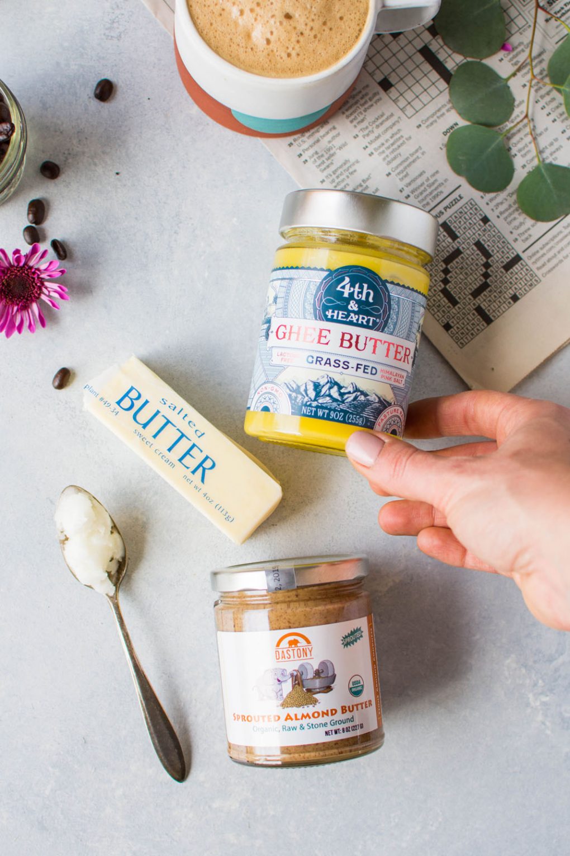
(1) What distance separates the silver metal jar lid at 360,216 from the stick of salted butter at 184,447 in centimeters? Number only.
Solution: 14.0
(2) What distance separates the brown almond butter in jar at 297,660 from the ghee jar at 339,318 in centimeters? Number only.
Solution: 15.1
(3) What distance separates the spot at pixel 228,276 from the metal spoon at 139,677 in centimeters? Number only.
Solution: 21.2
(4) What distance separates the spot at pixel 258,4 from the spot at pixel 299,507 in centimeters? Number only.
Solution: 24.0
